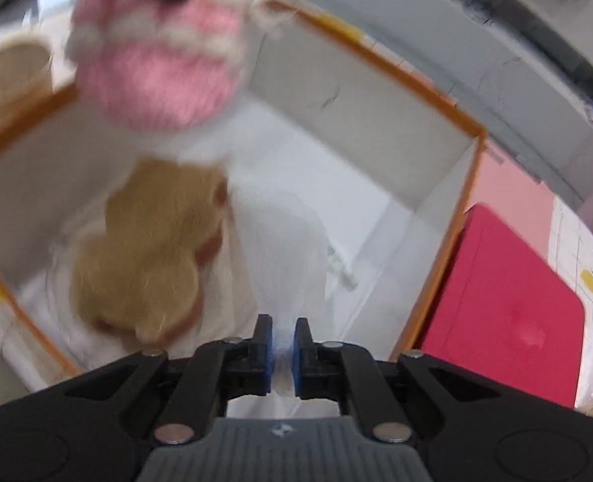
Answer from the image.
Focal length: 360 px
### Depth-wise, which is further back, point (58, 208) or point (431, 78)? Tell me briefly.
Point (431, 78) is the more distant one.

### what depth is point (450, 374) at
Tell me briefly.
Around 3.0 in.

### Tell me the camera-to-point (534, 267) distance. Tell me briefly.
7.6 in.

